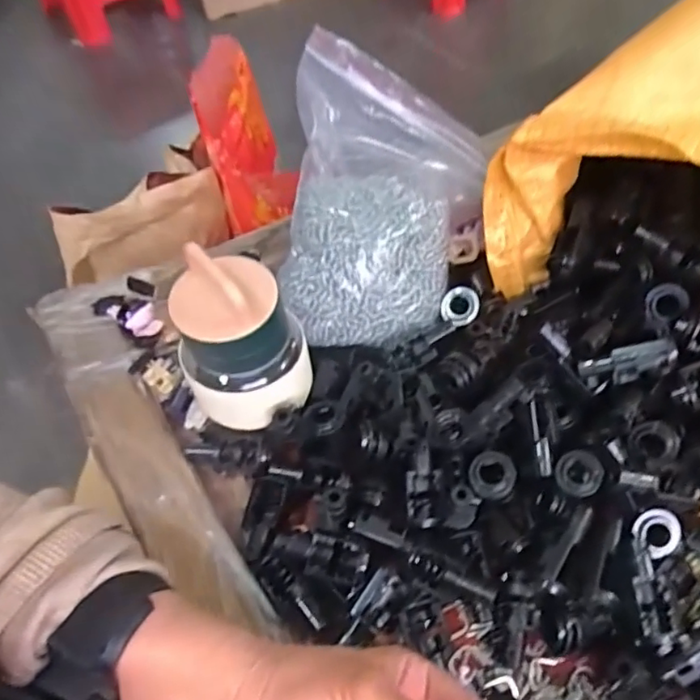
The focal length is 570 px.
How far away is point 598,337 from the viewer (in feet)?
1.063

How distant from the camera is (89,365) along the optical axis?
0.428 metres

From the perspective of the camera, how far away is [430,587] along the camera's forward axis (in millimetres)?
310

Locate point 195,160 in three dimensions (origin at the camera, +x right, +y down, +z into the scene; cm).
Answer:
(-19.7, -24.2, 81.9)

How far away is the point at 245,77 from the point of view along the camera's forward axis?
2.525 feet

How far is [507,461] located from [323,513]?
0.374ft

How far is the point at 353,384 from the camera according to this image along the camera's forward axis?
39.4cm

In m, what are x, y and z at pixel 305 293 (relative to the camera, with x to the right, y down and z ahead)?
(-0.028, -0.036, 0.404)

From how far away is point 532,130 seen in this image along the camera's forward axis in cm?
35.6

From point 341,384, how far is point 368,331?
0.042 metres

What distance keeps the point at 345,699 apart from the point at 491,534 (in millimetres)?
158

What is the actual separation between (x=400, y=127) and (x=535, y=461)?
257mm

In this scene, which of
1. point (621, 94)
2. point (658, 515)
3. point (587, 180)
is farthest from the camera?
point (587, 180)

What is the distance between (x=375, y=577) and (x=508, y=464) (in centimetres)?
10.2

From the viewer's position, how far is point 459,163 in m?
0.428

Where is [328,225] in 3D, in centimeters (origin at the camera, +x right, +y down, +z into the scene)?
(-1.1, -7.9, 39.0)

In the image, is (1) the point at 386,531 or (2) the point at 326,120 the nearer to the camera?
(1) the point at 386,531

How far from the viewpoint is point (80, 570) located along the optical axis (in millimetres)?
261

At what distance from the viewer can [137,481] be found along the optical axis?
1.223ft

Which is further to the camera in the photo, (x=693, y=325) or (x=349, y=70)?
(x=349, y=70)

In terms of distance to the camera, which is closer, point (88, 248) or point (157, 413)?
point (157, 413)

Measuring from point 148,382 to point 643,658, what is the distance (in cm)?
36.2

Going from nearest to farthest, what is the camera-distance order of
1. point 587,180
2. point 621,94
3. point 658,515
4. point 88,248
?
point 658,515
point 621,94
point 587,180
point 88,248
